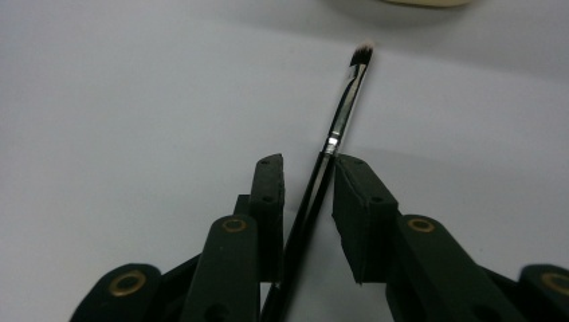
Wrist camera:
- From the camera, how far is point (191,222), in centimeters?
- I'd estimate 12.2 centimeters.
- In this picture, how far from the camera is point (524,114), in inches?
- The camera is 4.2 inches from point (524,114).
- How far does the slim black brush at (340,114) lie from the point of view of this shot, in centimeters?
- Depth: 12.0 centimeters.
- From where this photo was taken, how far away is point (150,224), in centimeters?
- Its depth is about 12.6 centimeters.
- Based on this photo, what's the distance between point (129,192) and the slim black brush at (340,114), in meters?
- The distance is about 0.101 meters.
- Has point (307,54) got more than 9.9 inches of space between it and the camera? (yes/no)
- no
